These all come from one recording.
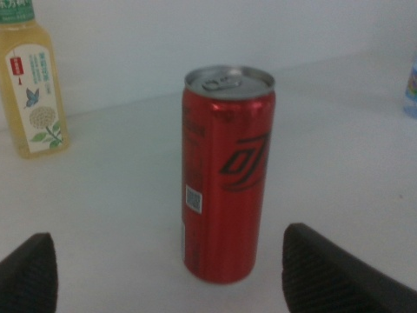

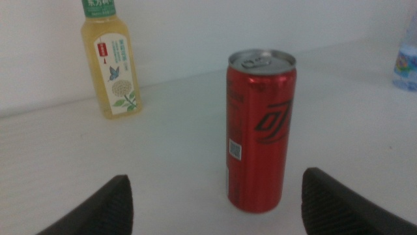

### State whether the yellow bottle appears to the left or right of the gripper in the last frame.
left

